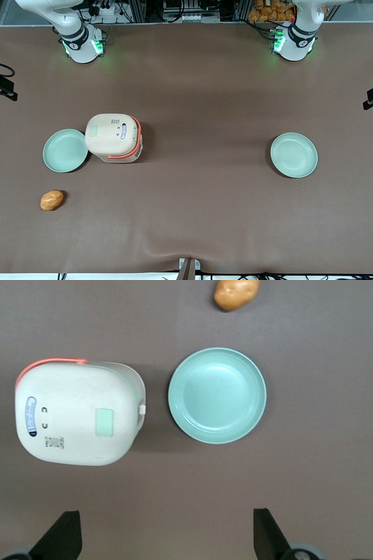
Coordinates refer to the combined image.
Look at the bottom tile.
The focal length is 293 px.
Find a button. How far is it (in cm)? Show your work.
Pixel: (105, 422)
Edge pixels: (104, 408), (104, 436)
Apparent size = 436 - 408 = 28 px
Physical size ~ 4.4 cm
Distance from the camera = focal length * physical size / apparent size = 293 * 4.4 / 28 = 46.0 cm
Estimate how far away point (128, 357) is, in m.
0.613
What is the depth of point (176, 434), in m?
0.643
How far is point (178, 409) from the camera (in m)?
0.615
